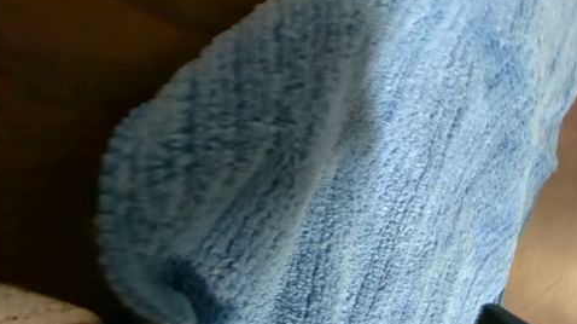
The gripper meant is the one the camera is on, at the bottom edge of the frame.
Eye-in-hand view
the 3d offset from hand to the blue cloth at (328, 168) in hand frame -> It's 5 millimetres right, 23 millimetres up and 41 millimetres forward.
